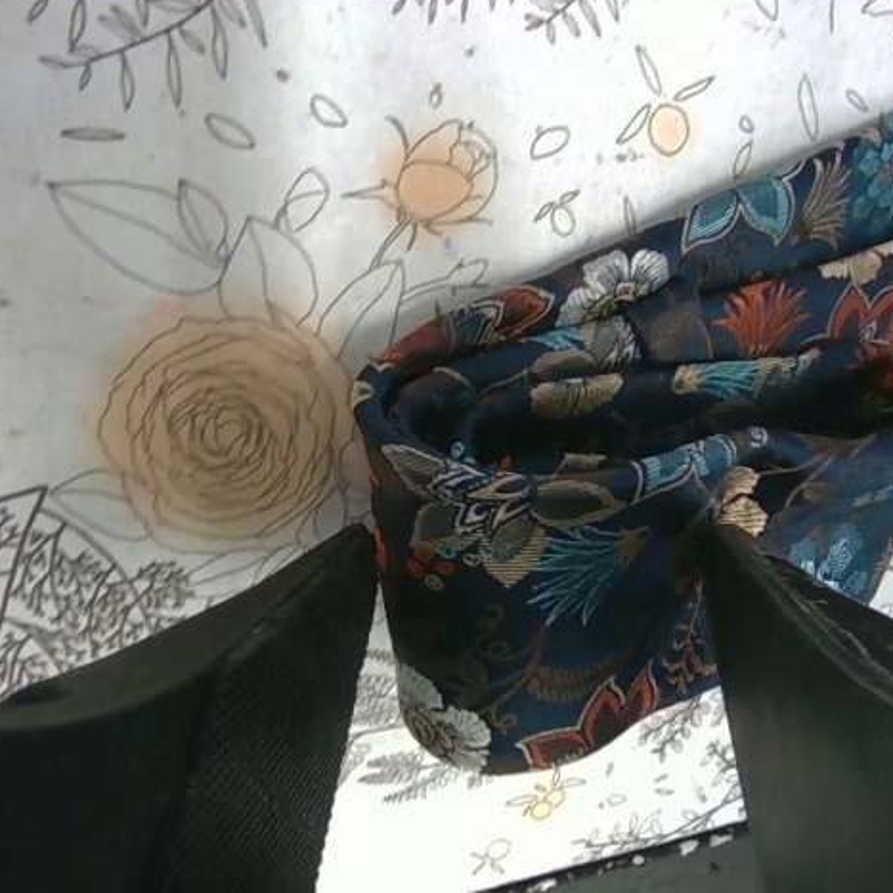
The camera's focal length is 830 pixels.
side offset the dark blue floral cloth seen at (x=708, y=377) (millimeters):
33 right
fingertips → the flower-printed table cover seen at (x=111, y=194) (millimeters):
88
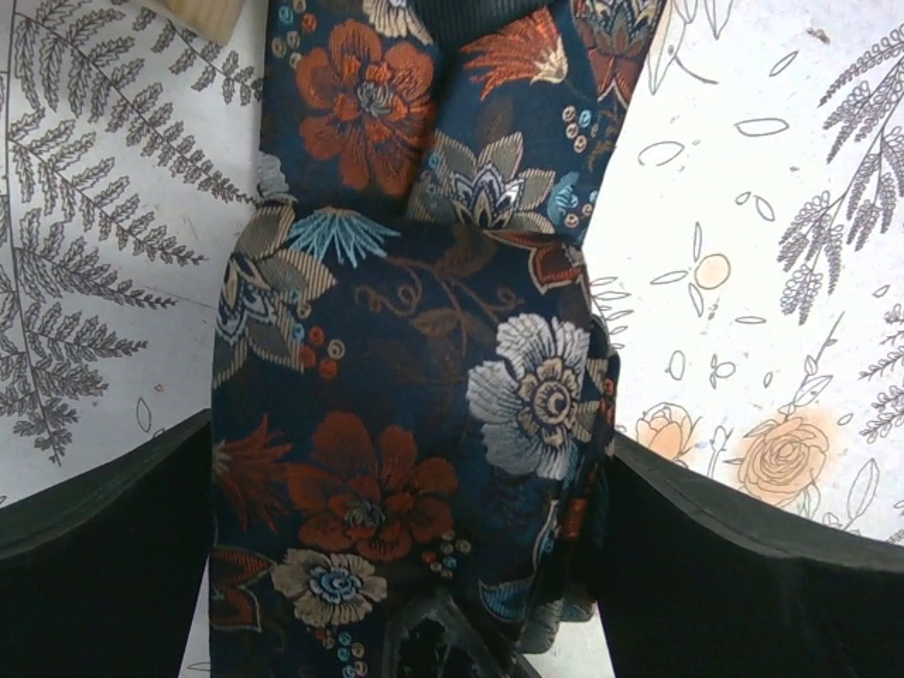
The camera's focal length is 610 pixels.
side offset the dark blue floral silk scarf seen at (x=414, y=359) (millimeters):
3 right
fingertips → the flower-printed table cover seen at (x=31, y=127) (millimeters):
102
